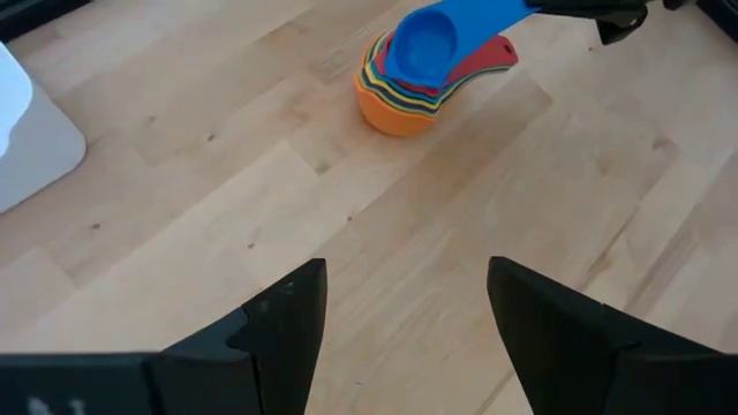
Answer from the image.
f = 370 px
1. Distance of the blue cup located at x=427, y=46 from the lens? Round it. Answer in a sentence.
The camera is separated from the blue cup located at x=427, y=46 by 28 cm.
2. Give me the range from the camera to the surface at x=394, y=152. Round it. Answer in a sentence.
Judging by eye, the surface at x=394, y=152 is 35 cm from the camera.
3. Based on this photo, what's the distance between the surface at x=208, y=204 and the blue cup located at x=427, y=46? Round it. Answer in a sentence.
The surface at x=208, y=204 and the blue cup located at x=427, y=46 sit about 21 cm from each other.
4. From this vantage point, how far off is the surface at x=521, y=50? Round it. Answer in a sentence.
Looking through the camera, the surface at x=521, y=50 is about 41 cm away.
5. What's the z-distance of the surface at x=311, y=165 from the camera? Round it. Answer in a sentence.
In this image, the depth of the surface at x=311, y=165 is roughly 33 cm.
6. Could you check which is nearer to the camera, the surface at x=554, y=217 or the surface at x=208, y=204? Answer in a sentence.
Looking at the surface at x=554, y=217 and the surface at x=208, y=204, what sits nearer the lens is the surface at x=208, y=204.
